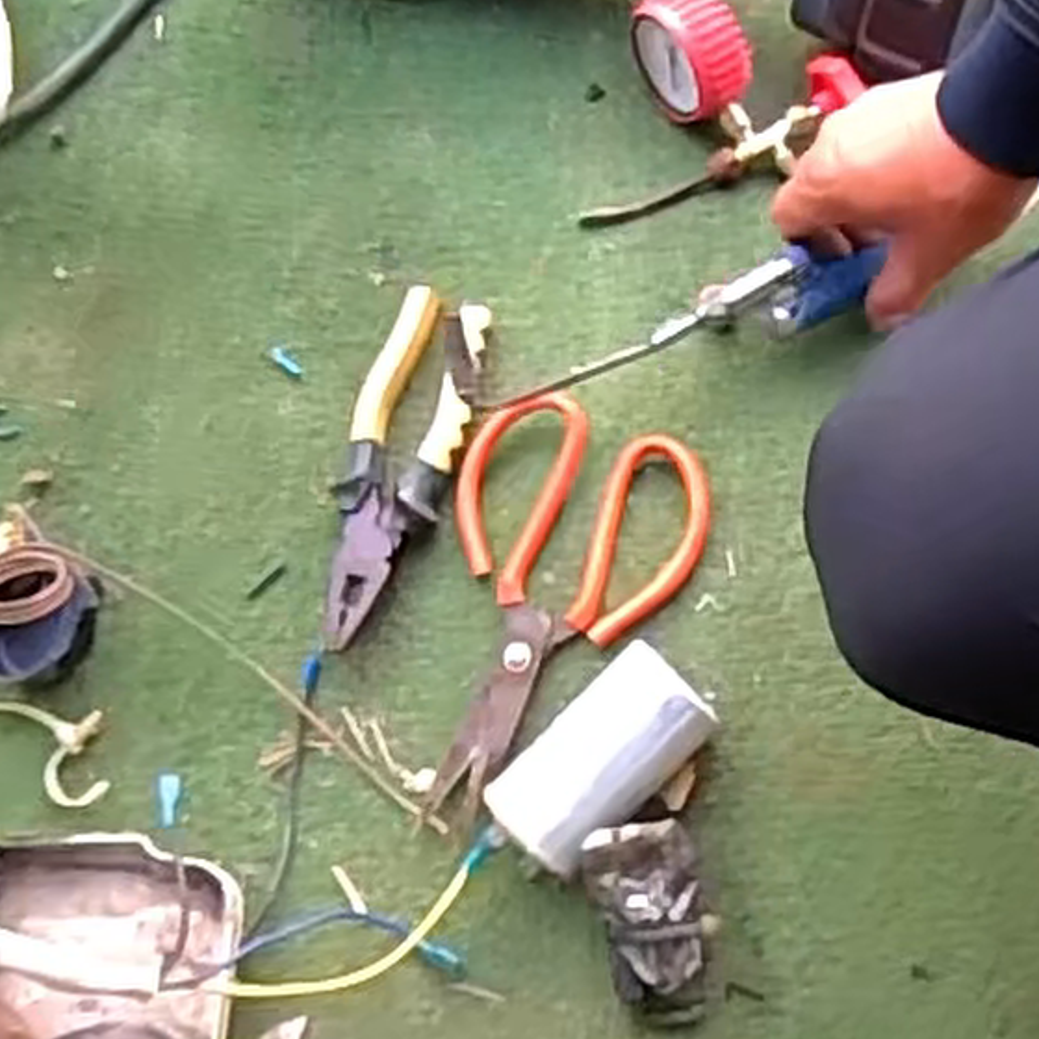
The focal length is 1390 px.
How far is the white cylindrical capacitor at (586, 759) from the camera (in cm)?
58.0
